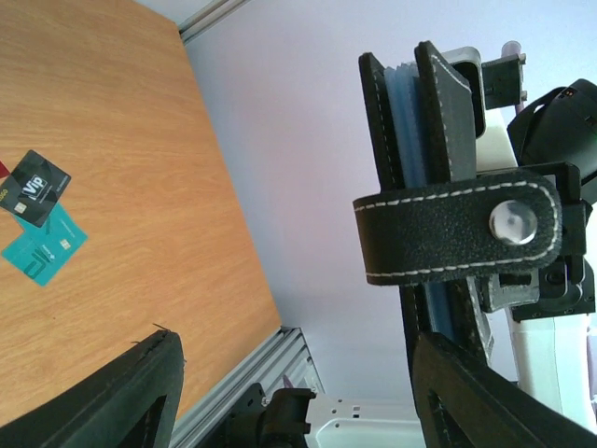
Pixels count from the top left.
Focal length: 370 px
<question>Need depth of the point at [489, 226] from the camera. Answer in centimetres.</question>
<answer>7.8 centimetres.</answer>
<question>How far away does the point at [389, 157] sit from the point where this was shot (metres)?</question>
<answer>0.095 metres.</answer>
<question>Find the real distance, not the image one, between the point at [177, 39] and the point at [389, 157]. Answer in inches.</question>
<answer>32.8 inches.</answer>
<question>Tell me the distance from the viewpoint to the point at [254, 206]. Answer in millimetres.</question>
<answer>833 millimetres.</answer>
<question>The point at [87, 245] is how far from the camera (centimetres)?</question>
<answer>45.3 centimetres.</answer>
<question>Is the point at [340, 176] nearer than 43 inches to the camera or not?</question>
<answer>Yes.</answer>
